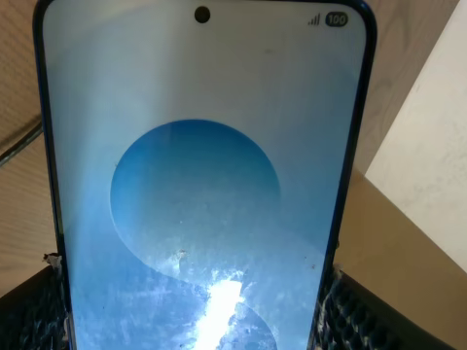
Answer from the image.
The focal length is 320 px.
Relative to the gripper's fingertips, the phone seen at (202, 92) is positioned 2 millimeters right, 57 millimeters up and 3 millimeters forward.
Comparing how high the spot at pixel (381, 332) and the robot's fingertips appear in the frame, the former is lower.
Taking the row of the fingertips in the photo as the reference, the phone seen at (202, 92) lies above it.
